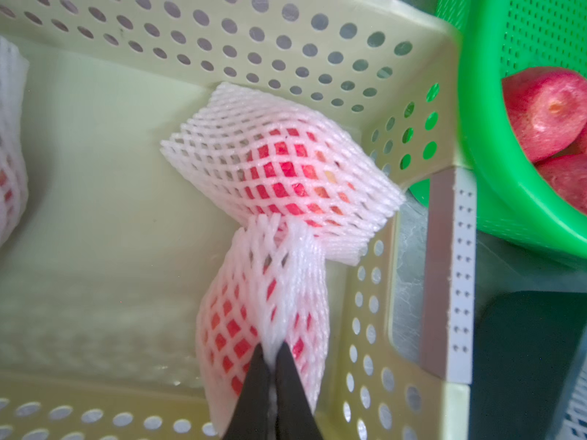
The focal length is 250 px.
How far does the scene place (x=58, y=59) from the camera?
0.15 metres

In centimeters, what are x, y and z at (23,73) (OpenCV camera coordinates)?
(-15.2, -7.8, 12.4)

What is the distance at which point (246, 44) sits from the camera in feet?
0.45

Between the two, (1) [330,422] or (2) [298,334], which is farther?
(1) [330,422]

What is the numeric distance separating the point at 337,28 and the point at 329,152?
2.31 inches

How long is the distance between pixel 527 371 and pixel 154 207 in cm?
23.0

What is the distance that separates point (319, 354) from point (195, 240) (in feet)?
0.33

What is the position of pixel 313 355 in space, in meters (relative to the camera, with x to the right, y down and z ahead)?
(0.008, 0.051, 0.102)

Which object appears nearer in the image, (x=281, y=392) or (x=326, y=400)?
(x=281, y=392)

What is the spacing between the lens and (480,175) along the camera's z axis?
109mm

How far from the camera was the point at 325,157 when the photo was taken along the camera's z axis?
0.12m

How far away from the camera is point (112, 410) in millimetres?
123

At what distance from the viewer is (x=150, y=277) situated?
0.484ft

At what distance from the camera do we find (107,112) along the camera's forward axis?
0.15 metres

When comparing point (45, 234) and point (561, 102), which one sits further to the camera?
point (561, 102)

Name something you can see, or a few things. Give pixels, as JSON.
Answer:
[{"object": "white foam net", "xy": [287, 281]}]

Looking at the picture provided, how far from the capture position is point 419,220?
0.20m

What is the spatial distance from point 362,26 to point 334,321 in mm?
156
